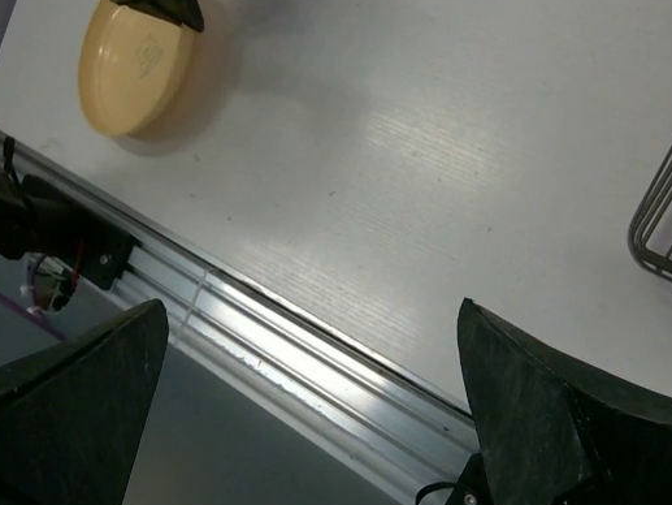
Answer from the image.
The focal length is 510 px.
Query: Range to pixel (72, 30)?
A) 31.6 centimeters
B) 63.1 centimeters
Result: B
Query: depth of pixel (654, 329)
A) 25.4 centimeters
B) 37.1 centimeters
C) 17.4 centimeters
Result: B
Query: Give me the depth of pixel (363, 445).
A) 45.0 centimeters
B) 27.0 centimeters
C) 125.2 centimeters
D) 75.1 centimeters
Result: A
